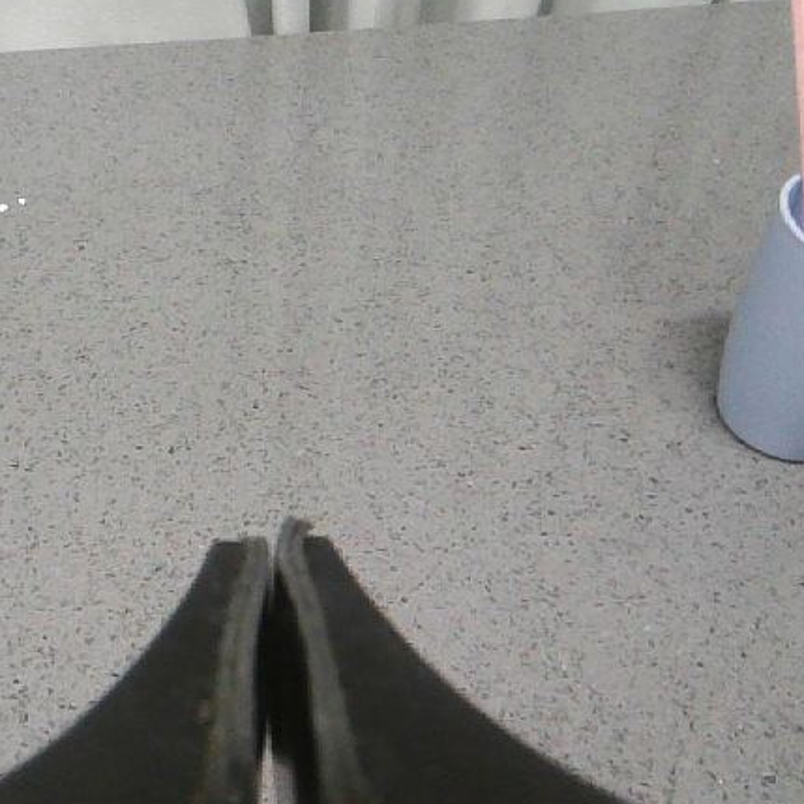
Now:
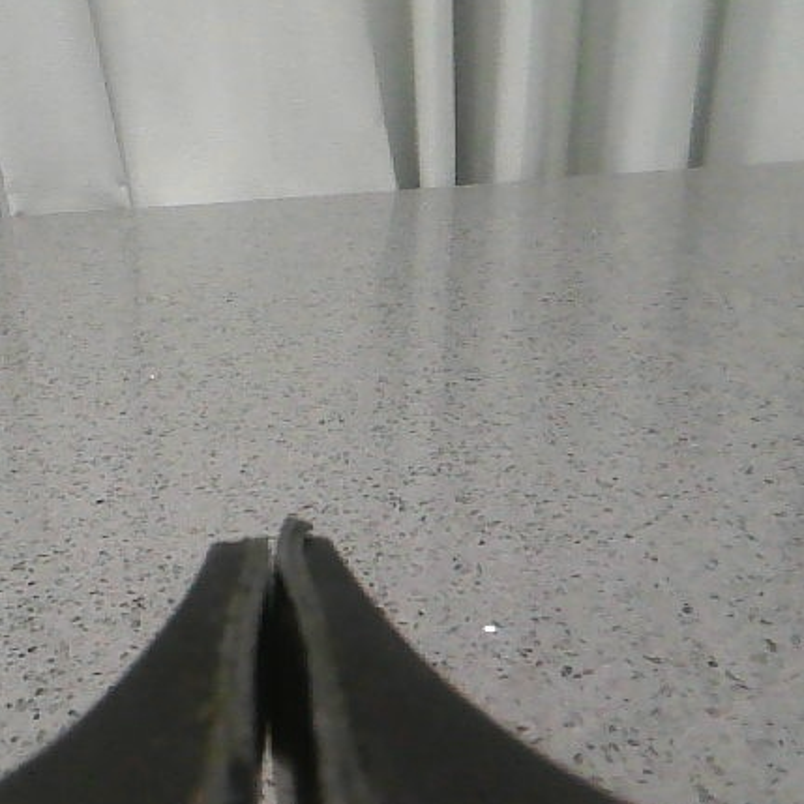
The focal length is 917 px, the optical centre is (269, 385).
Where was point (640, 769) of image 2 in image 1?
out of view
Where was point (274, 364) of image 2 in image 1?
[125, 355]
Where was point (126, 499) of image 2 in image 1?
[0, 553]
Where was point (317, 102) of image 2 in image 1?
out of view
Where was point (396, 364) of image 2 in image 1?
[235, 358]
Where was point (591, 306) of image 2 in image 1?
[412, 269]
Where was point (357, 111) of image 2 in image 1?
out of view
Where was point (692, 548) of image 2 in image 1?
[442, 608]
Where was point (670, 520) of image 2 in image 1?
[431, 575]
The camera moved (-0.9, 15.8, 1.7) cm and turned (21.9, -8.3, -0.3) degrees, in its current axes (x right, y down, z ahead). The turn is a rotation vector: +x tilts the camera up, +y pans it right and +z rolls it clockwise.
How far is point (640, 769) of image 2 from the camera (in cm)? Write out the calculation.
In image 1: out of view, so can't triangulate
Estimated depth ≈ 19.0 cm
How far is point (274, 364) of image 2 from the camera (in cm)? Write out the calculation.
In image 1: (125, 355)
Lens distortion: small
Corrected for the turn = (125, 355) rotated by (-21.9, 8.3, 0.3) degrees = (255, 717)
Shift in y = 717 − 364 = 353 px
Pixels from centre = 717 − 385 = 332 px
Depth = (focal length × move down − pixels from centre × move ahead) / shift = (917 × 15.8 − 332 × 1.7) / 353 = (14488.6 − 564.4) / 353 = 13924.2 / 353 = 39.4 cm
